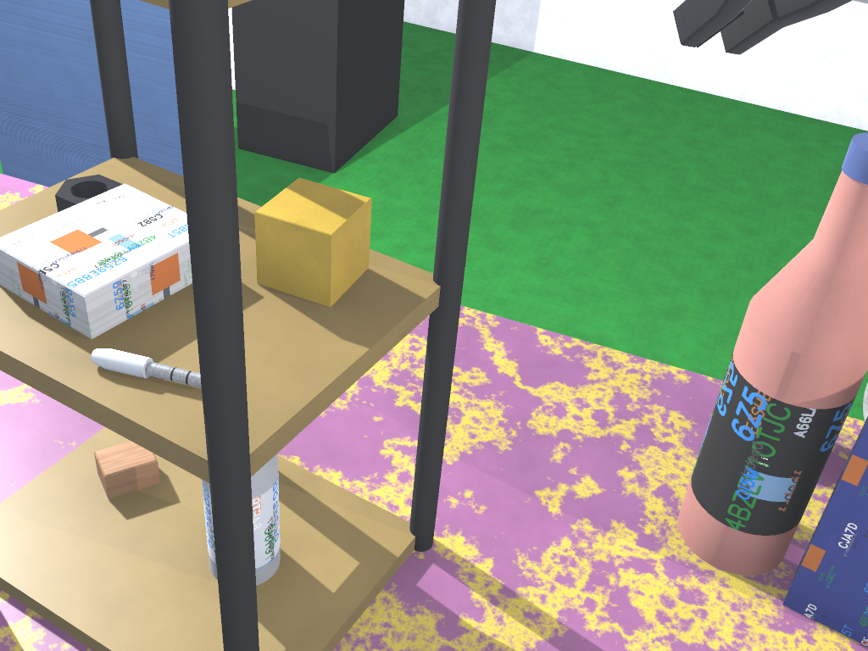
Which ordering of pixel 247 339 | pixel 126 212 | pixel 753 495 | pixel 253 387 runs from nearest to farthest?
1. pixel 253 387
2. pixel 247 339
3. pixel 126 212
4. pixel 753 495

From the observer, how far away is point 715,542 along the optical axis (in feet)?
2.093

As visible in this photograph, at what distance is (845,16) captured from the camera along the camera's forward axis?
10.742 feet

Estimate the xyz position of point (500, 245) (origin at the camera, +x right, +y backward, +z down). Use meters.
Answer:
(0.181, -2.579, -0.218)

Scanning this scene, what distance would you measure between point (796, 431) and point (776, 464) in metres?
0.028

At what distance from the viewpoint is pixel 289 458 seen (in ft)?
2.299

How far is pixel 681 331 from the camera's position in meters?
2.318

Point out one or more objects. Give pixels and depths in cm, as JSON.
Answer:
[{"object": "block", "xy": [126, 469], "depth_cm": 63.0}, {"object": "box", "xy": [99, 259], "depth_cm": 46.3}]

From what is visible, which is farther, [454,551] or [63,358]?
[454,551]

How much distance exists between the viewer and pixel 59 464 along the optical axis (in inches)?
25.96

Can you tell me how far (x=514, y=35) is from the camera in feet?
12.542

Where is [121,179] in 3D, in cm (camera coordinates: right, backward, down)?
(-19.2, -58.2, -9.0)

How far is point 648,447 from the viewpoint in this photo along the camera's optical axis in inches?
29.20

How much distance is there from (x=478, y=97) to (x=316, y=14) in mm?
2279

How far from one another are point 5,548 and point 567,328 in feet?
5.895

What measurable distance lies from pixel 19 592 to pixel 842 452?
23.90 inches

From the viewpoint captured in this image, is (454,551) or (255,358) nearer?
(255,358)

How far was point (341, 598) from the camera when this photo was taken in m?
0.587
